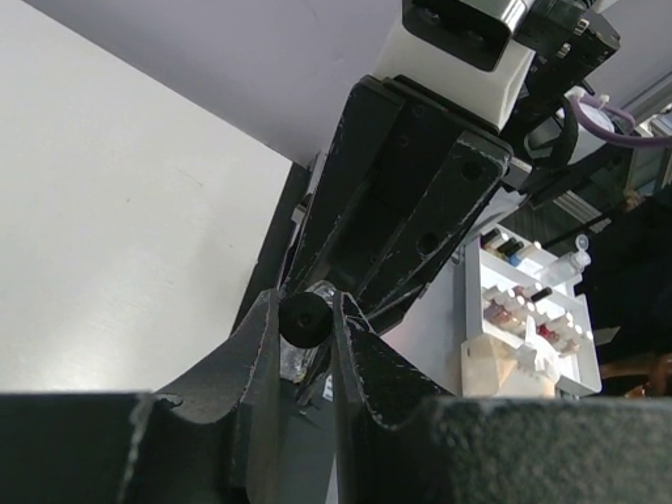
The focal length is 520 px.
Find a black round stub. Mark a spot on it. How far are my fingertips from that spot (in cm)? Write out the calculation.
Where the fingertips would meet: pixel (307, 301), depth ≈ 14.9 cm
Black round stub: pixel (305, 318), depth ≈ 13.6 cm
Forward = object depth - fingertip depth = 13.6 - 14.9 = -1.3 cm
Right of the fingertips ≈ 0.0 cm
Down from the fingertips ≈ 0.3 cm
Straight-line distance = √(forward² + right² + down²) = √((-1.3)² + 0.0² + 0.3²) = 1.3 cm
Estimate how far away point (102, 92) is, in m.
0.705
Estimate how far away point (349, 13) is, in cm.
68.9
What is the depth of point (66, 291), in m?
0.547
